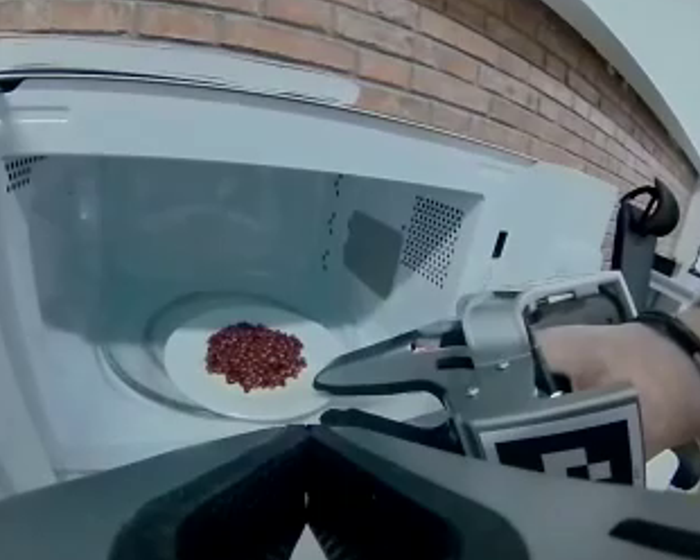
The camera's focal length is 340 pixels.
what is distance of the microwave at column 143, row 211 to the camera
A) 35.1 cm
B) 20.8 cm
A
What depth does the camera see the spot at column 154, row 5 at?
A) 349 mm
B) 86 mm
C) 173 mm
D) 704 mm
A
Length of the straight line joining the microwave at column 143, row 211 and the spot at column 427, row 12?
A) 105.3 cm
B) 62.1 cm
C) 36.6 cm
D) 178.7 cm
B
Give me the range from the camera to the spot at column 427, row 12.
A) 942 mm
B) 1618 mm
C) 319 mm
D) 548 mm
D
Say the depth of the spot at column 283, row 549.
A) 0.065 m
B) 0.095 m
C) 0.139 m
B
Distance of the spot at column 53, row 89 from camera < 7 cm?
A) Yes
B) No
B
